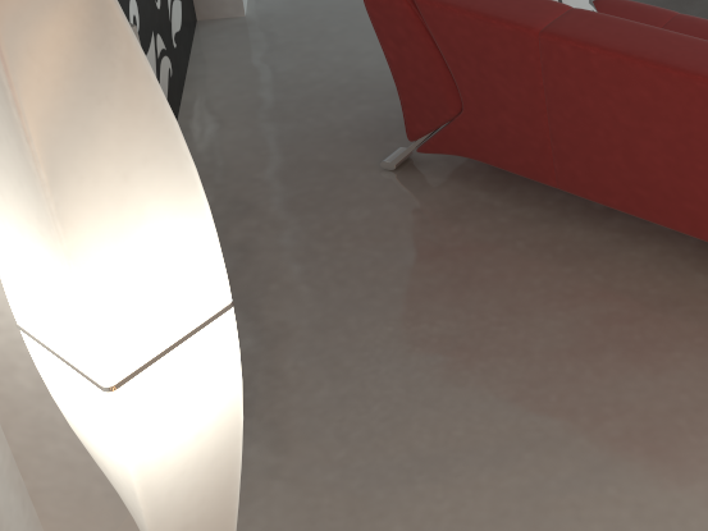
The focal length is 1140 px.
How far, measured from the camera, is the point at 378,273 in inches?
132

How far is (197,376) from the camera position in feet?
5.58

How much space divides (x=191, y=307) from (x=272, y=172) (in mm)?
2216

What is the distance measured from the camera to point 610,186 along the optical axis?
3.15 meters

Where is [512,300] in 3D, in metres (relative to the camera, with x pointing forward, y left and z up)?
(3.21, -0.45, -0.10)

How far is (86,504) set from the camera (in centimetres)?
233

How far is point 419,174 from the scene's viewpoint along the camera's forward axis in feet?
12.2

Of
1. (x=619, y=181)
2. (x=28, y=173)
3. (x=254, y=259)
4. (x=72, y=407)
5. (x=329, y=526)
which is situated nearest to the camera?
(x=28, y=173)

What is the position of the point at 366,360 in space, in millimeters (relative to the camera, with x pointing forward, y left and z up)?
(3081, -36, -254)

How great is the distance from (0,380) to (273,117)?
7.01 feet

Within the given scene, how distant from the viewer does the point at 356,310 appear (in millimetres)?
3240

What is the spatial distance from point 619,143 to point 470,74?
0.48 m

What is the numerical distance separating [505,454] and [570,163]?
0.90 m

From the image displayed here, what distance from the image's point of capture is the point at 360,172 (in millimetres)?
3764

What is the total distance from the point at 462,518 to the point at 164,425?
1.14m

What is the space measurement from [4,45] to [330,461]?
5.62 ft

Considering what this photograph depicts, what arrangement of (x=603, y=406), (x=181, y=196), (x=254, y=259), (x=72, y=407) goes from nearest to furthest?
(x=181, y=196) → (x=72, y=407) → (x=603, y=406) → (x=254, y=259)

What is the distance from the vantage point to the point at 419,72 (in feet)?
10.9

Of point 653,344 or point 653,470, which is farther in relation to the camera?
point 653,344

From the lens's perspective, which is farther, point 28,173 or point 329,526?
point 329,526

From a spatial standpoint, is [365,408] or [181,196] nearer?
[181,196]

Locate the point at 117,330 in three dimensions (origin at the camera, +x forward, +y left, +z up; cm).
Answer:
(154, 31, -9)

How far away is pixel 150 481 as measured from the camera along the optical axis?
68.8 inches
